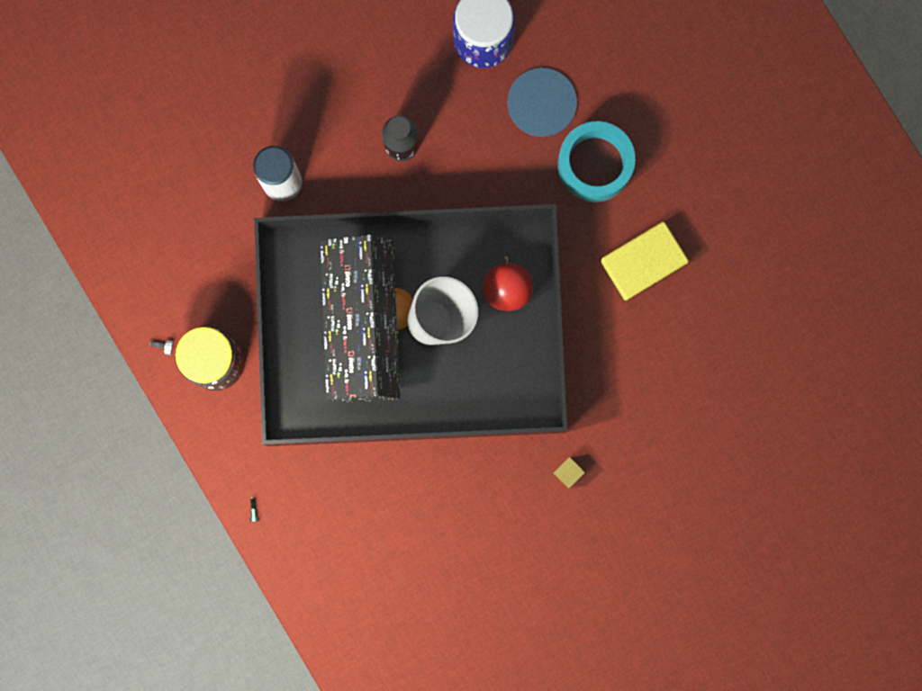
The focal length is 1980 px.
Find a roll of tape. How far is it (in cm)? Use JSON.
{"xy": [610, 136], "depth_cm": 267.2}
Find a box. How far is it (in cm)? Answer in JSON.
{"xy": [359, 318], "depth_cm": 256.0}
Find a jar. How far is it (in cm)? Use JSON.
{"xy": [210, 358], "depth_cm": 255.0}
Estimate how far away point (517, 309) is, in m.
2.684
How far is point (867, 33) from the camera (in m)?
3.593
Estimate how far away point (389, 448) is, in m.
2.671
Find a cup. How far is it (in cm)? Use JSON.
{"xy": [442, 311], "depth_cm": 264.4}
